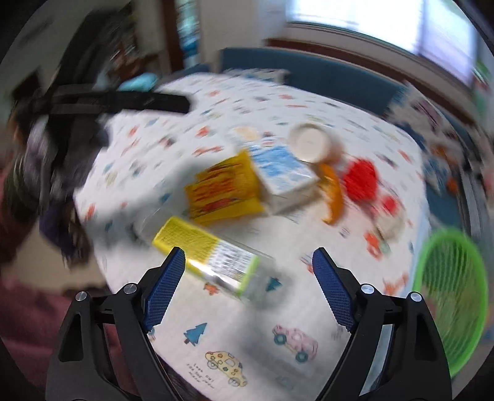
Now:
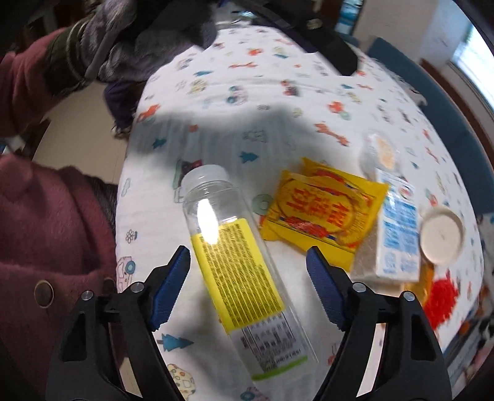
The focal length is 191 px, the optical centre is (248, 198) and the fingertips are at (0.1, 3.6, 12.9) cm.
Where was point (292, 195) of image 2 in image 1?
[194, 195]
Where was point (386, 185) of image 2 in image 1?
[246, 150]
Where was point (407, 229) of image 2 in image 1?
[284, 160]
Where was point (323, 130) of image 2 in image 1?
[201, 152]
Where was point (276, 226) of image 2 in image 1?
[201, 217]
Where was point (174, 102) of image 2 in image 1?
[102, 197]
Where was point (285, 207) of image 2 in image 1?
[197, 203]
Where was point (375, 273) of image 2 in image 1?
[275, 195]
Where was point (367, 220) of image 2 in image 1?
[247, 174]
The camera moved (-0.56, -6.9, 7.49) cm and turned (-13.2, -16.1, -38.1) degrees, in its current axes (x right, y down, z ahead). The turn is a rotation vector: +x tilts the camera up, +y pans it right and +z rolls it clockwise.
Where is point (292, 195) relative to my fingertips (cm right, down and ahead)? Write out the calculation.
Same point in image 1: (194, 195)
Lens distortion: small
Corrected for the turn = (194, 195) rotated by (13.2, 16.1, 38.1) degrees = (272, 138)
Shift in y = 138 - 195 = -57 px
Pixels from centre = 138 - 198 = -60 px
Depth = (focal length * move down - pixels from centre * move ahead) / shift = (191 * (-6.9) - (-60) * 7.49) / (-57) = (-1317.9 - (-449.4)) / (-57) = -868.5 / (-57) = 15.2 cm
Right of the camera = (x - centre x) * depth / focal length = (292 - 248) * 15.2 / 191 = 3.5 cm
Down from the camera = (y - centre y) * depth / focal length = (195 - 198) * 15.2 / 191 = -0.2 cm
From the fingertips = (right, down, depth) - fingertips = (3.5, -0.2, 15.2) - (0.1, 3.6, 12.9) = (3.4, -3.8, 2.3) cm
If I closed now, would that point be between the fingertips? no
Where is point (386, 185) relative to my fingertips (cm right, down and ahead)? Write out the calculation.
Same point in image 1: (246, 150)
Lens distortion: large, but it mostly cancels out here
Corrected for the turn = (246, 150) rotated by (13.2, 16.1, 38.1) degrees = (351, 128)
Shift in y = 128 - 185 = -57 px
Pixels from centre = 128 - 198 = -70 px
Depth = (focal length * move down - pixels from centre * move ahead) / shift = (191 * (-6.9) - (-70) * 7.49) / (-57) = (-1317.9 - (-524.3)) / (-57) = -793.6 / (-57) = 13.9 cm
Right of the camera ~ 12.4 cm
Down from the camera ~ -1.2 cm
From the fingertips = (right, down, depth) - fingertips = (12.4, -1.2, 13.9) - (0.1, 3.6, 12.9) = (12.3, -4.8, 1.0) cm
If I closed now, would that point be between the fingertips? no
